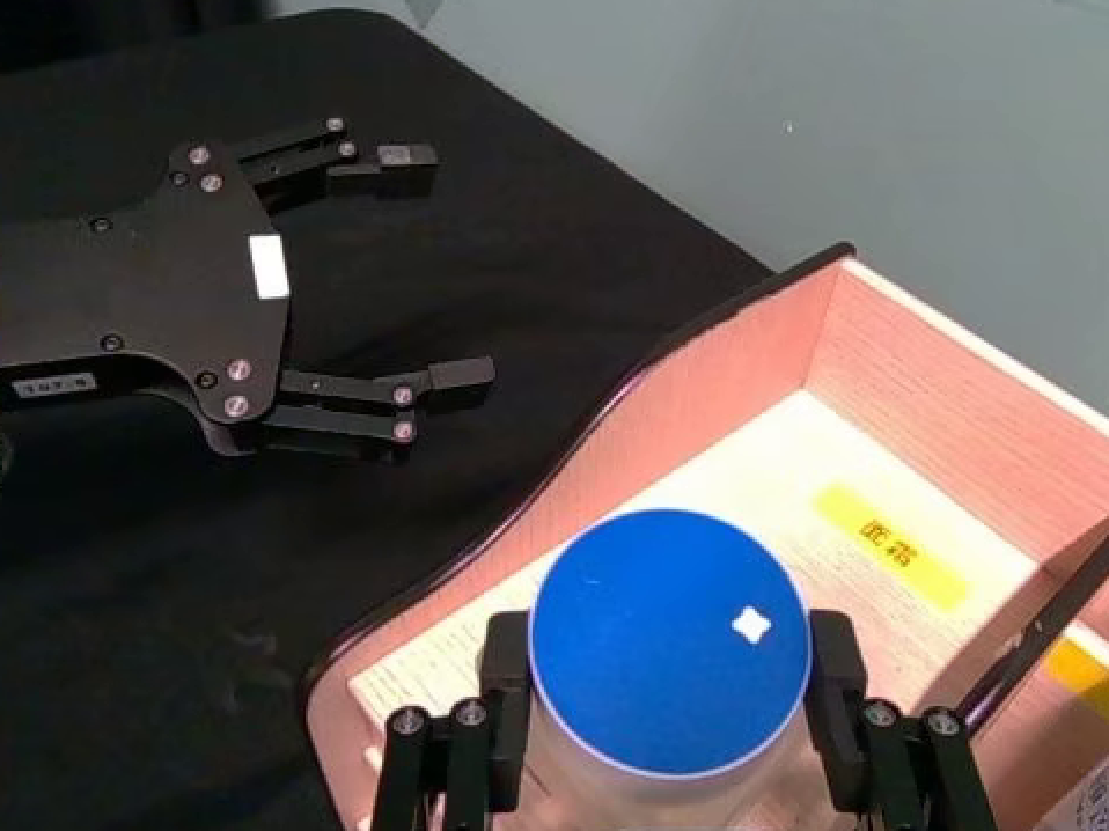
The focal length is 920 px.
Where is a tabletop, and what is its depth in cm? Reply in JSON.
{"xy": [103, 570], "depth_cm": 32.6}
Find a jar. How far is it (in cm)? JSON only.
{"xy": [667, 653], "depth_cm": 15.6}
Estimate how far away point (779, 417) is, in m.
0.297
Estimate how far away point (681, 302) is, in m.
0.476
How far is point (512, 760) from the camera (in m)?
0.141
